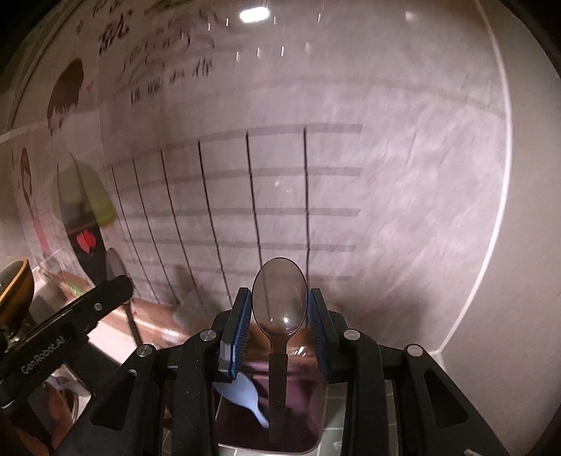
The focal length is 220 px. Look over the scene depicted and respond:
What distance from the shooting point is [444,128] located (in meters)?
0.107

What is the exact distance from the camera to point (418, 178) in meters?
0.130

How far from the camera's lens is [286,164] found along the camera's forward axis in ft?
0.481

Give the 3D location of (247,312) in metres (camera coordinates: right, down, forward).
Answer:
(-0.016, 0.035, 0.099)

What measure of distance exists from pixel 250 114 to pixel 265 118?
12 millimetres

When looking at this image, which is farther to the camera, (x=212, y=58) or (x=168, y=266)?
(x=168, y=266)

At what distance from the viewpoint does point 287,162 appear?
14.6 cm

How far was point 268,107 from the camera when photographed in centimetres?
13.0

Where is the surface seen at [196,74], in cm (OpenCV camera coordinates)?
(-6.5, -12.8, 12.2)

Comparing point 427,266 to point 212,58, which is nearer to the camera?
point 212,58

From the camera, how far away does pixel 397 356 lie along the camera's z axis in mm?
63

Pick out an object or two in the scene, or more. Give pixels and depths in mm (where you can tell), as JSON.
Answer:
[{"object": "pale blue spoon", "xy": [242, 396], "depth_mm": 171}, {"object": "green tiled desk", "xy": [333, 444]}, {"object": "purple utensil organizer", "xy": [302, 414]}]

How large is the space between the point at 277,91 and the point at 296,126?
29mm

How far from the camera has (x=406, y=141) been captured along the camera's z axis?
0.395ft

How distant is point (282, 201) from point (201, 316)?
0.610 ft

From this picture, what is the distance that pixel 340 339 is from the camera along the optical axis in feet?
0.240

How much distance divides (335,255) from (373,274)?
40 mm
